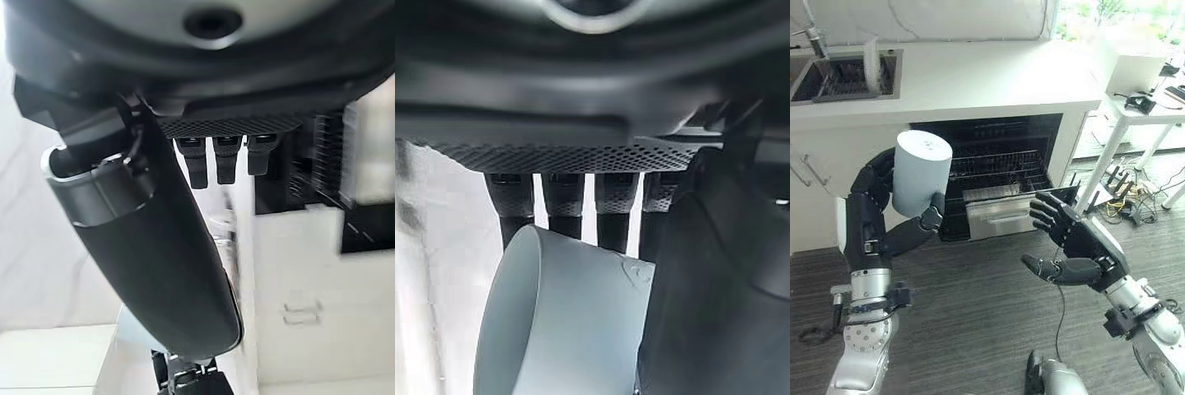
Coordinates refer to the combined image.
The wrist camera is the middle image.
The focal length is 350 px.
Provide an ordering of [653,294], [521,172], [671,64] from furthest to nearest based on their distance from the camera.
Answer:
[521,172]
[653,294]
[671,64]

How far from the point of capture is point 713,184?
0.062 m

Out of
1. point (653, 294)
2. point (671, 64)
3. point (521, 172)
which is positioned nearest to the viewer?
point (671, 64)

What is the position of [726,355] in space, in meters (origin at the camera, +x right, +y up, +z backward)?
(0.025, -0.030, -0.063)

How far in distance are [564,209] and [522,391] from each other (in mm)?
81

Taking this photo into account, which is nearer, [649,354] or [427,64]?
[427,64]

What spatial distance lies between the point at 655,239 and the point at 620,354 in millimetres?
62

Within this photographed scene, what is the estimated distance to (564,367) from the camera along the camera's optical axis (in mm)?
92

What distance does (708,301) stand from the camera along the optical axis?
6.4cm

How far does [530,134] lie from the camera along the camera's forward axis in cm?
6.6

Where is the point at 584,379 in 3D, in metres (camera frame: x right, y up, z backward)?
(-0.002, -0.051, -0.093)

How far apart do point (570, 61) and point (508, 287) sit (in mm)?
115

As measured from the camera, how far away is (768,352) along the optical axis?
61 millimetres

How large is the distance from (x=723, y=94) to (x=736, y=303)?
0.035 metres

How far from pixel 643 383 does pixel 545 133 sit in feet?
0.204

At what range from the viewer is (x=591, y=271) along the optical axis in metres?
0.106

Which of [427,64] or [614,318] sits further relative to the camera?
[614,318]

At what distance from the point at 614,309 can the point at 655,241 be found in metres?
0.054

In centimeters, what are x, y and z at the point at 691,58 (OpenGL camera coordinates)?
(1.4, 1.9, -5.2)

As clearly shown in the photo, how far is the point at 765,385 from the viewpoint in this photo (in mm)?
63

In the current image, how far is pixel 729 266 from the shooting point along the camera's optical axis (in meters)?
0.060

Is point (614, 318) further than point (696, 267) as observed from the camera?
Yes

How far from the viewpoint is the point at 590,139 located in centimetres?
6.8
